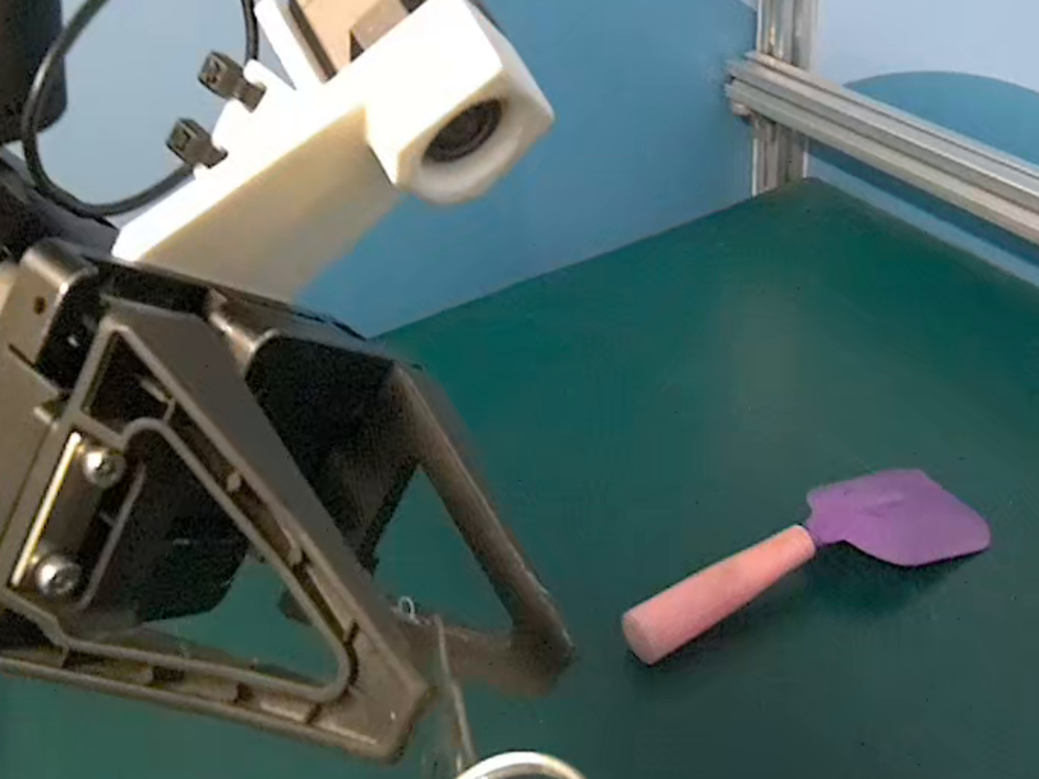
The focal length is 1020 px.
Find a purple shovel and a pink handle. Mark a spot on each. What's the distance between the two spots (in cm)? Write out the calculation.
Purple shovel: pixel (887, 512), depth ≈ 52.5 cm
Pink handle: pixel (675, 614), depth ≈ 48.3 cm
Difference across the image ≈ 12.4 cm
Depth difference = 52.5 − 48.3 = 4.2 cm
Distance = √(difference across the image² + depth difference²) = √(12.4² + 4.2²) = 13.1 cm
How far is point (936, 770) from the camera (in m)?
0.429
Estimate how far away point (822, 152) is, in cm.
84.7
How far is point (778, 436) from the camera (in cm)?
61.1
